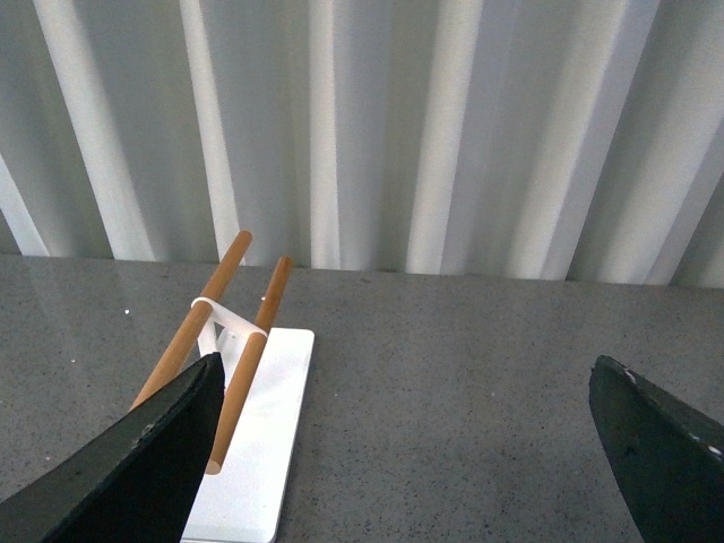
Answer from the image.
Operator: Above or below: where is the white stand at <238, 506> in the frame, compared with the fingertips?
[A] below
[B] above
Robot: [A] below
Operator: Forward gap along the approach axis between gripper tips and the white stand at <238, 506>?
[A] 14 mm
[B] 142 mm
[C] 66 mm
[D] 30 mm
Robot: [B] 142 mm
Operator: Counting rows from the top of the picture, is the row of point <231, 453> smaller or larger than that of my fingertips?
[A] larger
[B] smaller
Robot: [A] larger
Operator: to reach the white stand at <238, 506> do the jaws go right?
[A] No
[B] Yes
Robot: [A] No
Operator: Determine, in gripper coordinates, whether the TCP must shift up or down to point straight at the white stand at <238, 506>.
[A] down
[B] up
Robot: [A] down
